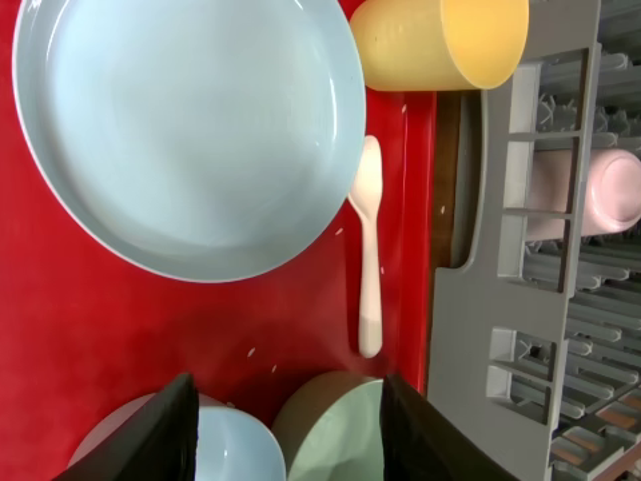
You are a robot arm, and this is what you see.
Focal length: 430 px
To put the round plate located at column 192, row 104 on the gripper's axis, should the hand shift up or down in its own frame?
up
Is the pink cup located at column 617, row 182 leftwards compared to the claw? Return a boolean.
false
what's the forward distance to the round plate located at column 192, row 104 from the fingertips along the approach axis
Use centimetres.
~16.5 centimetres
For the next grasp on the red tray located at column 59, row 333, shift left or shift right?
left
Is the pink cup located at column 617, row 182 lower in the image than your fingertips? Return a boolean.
false
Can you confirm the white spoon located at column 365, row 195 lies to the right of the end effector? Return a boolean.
true
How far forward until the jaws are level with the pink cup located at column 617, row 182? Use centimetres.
~20.4 centimetres
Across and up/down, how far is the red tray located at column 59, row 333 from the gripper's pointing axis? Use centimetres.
left 11.3 centimetres / down 6.0 centimetres
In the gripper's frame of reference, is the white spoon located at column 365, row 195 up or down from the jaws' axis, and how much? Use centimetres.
down 2.7 centimetres
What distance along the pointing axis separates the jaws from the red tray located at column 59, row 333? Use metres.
~0.098 metres
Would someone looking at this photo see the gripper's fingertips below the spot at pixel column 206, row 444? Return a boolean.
false
